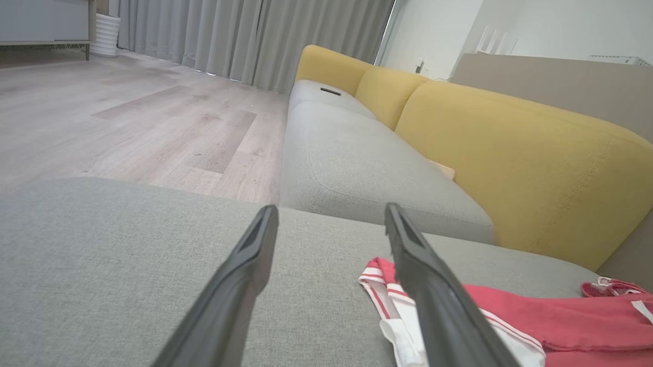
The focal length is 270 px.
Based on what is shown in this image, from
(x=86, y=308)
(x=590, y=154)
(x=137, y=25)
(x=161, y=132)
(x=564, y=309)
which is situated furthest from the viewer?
(x=137, y=25)

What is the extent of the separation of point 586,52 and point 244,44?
3240 millimetres

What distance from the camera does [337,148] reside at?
0.813 meters

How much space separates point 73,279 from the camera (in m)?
0.211

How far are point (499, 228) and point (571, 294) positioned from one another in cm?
38.6

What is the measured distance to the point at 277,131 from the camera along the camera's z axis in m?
2.039

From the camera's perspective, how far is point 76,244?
24.3 centimetres

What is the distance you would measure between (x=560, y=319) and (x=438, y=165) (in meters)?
0.876

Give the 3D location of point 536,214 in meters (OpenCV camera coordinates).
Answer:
(0.551, 0.081, 0.686)

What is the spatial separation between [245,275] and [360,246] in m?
0.303

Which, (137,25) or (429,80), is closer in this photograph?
(429,80)

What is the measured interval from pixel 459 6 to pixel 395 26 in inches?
54.90

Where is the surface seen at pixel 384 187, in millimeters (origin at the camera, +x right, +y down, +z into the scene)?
(142, 10, 669)

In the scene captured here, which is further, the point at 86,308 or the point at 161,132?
the point at 161,132

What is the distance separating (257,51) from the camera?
336.4 cm

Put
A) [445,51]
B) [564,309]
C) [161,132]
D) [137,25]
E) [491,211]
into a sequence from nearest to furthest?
[564,309], [491,211], [161,132], [445,51], [137,25]

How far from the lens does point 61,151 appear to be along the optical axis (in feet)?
3.230

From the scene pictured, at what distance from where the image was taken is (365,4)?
327.1cm

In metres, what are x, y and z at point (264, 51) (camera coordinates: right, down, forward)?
(-0.769, -1.637, 3.372)

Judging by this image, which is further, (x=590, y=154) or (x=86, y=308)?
(x=590, y=154)

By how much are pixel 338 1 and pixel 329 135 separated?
3.075 m

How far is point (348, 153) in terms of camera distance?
0.785 meters

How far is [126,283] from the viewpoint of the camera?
22.0 cm
